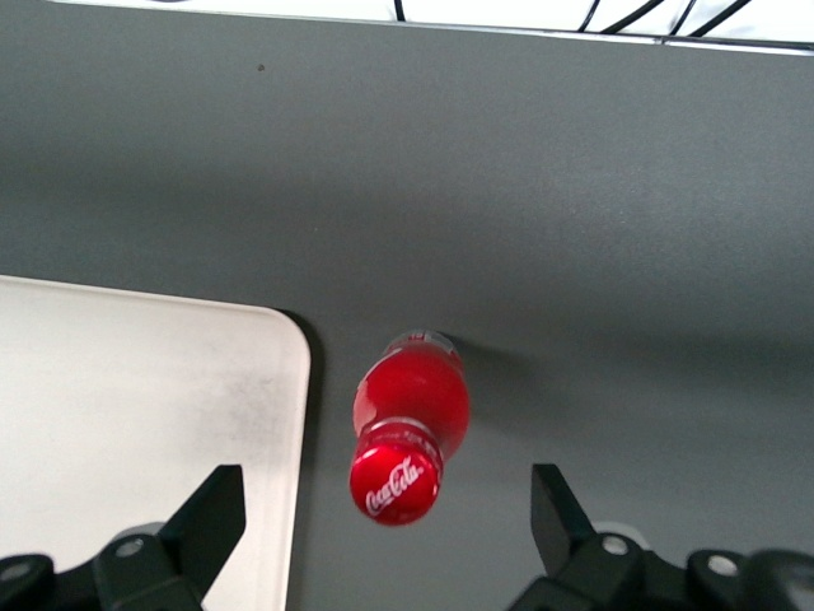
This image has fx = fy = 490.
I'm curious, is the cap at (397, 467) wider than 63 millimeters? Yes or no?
no

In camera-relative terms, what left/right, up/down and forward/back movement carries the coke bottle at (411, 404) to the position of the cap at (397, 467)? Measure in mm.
left 4 millimeters, down 11 millimeters, back 35 millimeters

